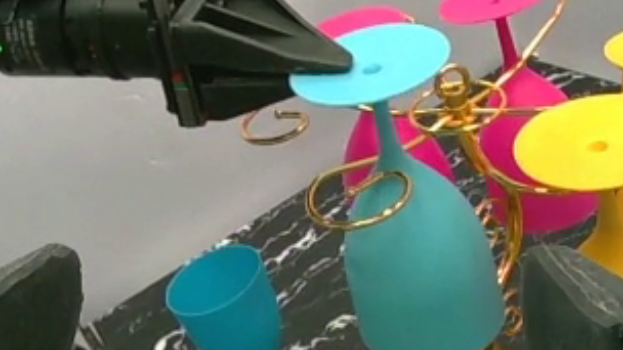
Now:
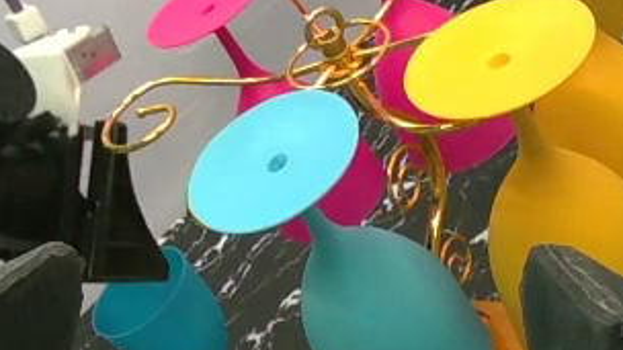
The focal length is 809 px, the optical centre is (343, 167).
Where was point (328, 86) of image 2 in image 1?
[441, 134]
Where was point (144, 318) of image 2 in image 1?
[210, 305]
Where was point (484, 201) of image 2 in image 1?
hidden
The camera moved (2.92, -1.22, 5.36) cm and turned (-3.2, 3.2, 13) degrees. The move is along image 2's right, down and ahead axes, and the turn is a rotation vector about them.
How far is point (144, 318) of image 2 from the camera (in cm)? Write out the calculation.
Same point in image 1: (210, 305)
Lens distortion: small
With the camera's turn undone = (210, 305) rotated by (3.2, -3.2, -13) degrees = (194, 292)
Disparity in x = 194 - 144 = 50 px
Pixels from centre = 194 - 343 = -149 px
Depth = (focal length · move right - pixels from centre · move ahead) / disparity = (809 · 2.92 - (-149) · 5.36) / 50 = (2362.28 - (-798.64)) / 50 = 3160.92 / 50 = 63.2 cm
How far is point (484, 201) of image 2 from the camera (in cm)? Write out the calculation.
Same point in image 1: hidden, so can't triangulate
Depth ≈ 74.8 cm
